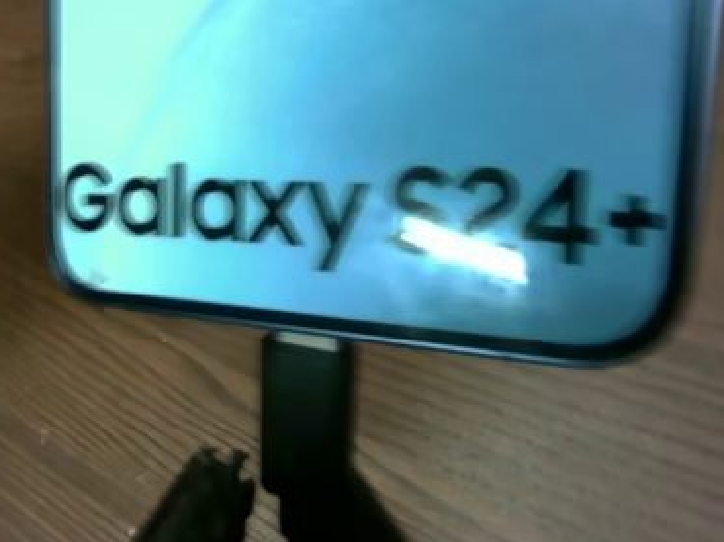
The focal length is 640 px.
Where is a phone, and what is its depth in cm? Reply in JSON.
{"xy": [384, 89], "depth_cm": 6.7}
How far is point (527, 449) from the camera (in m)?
0.268
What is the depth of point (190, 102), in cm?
7.6
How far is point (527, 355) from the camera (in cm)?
6.4
